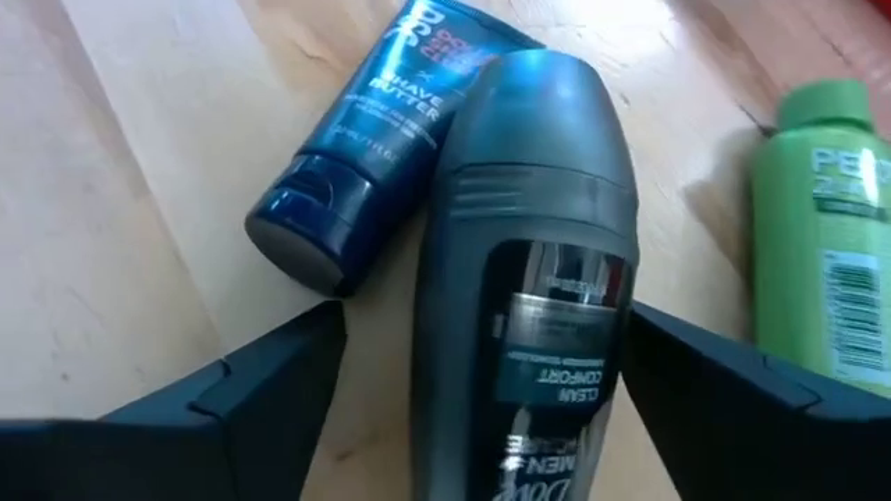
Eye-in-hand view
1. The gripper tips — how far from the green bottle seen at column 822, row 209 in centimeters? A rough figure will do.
9 centimeters.
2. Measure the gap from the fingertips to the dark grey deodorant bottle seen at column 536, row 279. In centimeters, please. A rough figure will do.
4 centimeters.
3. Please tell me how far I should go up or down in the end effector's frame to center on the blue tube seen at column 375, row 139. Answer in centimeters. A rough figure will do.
Up 4 centimeters.
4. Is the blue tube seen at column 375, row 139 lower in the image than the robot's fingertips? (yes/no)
No.
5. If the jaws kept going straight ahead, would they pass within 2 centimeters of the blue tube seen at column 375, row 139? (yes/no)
No.
